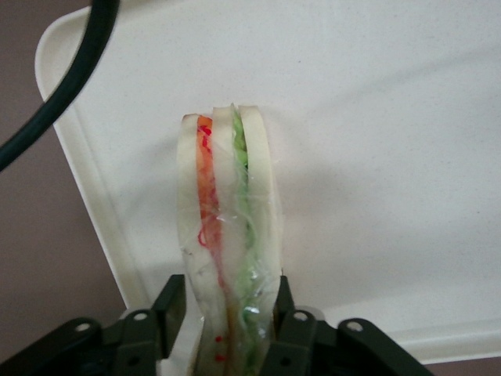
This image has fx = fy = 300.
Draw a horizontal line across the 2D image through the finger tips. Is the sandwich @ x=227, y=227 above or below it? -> Above.
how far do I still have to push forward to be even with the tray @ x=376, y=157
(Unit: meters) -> Roughly 0.030 meters.
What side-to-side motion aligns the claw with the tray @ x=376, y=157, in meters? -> Right 0.087 meters.
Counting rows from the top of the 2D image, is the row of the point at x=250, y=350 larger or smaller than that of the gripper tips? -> Larger.
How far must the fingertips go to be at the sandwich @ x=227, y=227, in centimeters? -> Roughly 4.6 centimeters.
